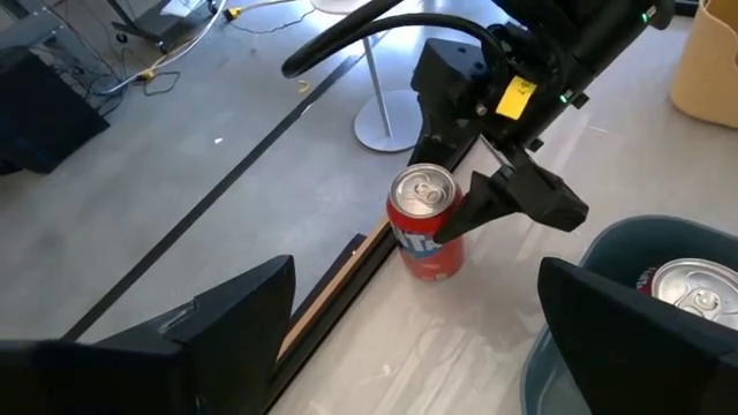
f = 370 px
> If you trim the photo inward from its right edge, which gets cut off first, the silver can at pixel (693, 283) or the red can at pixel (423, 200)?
the silver can
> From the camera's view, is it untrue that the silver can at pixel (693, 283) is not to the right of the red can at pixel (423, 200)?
yes
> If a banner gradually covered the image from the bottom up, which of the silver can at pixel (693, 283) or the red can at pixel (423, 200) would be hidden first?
the silver can
